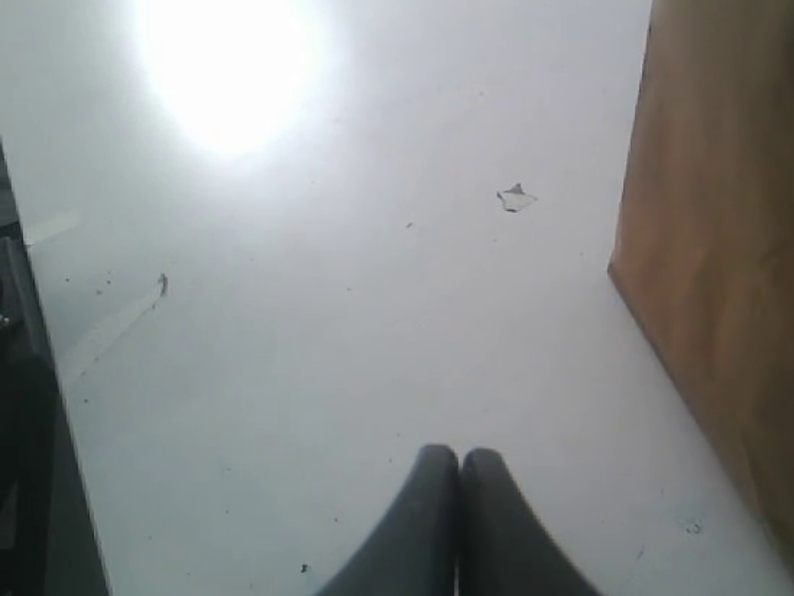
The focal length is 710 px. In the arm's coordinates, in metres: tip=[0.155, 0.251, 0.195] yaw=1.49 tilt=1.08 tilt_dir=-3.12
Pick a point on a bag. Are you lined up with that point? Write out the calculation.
Bag: pixel (781, 255)
Going straight down, the gripper lands: below the image
Gap right in the image ≈ 0.091 m
Gap up in the image ≈ 0.103 m
Image right, in the arm's axes = (cos(yaw), sin(yaw)) = (cos(1.49), sin(1.49)) = (0.081, 0.997)
Image up, in the arm's axes = (-sin(yaw), cos(yaw)) = (-0.997, 0.081)
Move = gap right * image right + gap up * image up = 0.091 * (0.081, 0.997) + 0.103 * (-0.997, 0.081) = (-0.095, 0.099) m
New position = tip + move = (0.155, 0.251) + (-0.095, 0.099) = (0.060, 0.350) m
Length of the move = sqrt((-0.095)^2 + 0.099^2) = 0.137 m
Lined up (within 0.02 m)? 0.137 >= 0.02, so no
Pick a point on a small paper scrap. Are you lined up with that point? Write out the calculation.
Small paper scrap: pixel (514, 197)
Going straight down, the gripper lands: below the image
Gap right in the image ≈ 0.004 m
Gap up in the image ≈ 0.292 m
Image right, in the arm's axes = (cos(yaw), sin(yaw)) = (cos(1.49), sin(1.49)) = (0.081, 0.997)
Image up, in the arm's axes = (-sin(yaw), cos(yaw)) = (-0.997, 0.081)
Move = gap right * image right + gap up * image up = 0.004 * (0.081, 0.997) + 0.292 * (-0.997, 0.081) = (-0.291, 0.028) m
New position = tip + move = (0.155, 0.251) + (-0.291, 0.028) = (-0.136, 0.279) m
Length of the move = sqrt((-0.291)^2 + 0.028^2) = 0.292 m
Lined up (within 0.02 m)? 0.292 >= 0.02, so no
